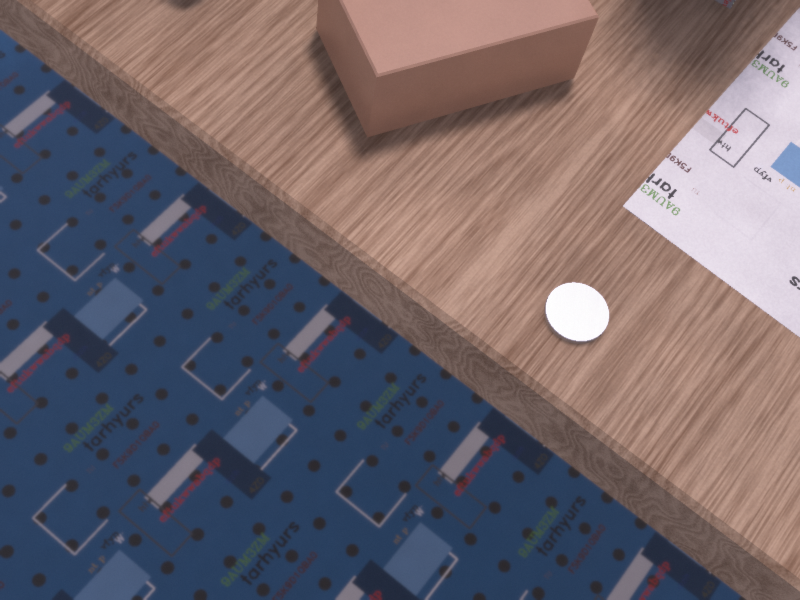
The distance between the lens and the coin at (576,313) is 322 mm.
The segment joining point (529,283) and the coin at (576,313) has a length of 16 mm.
Comparing how far point (350,558) and point (429,68) are from the camera, the farther is point (350,558).
The camera sees point (762,77) at a depth of 370 mm.
The estimated distance from point (429,68) to point (762,77) is 120 mm.
In this image, the depth of point (592,391) is roughly 314 mm.
The depth of point (529,283) is 327 mm.
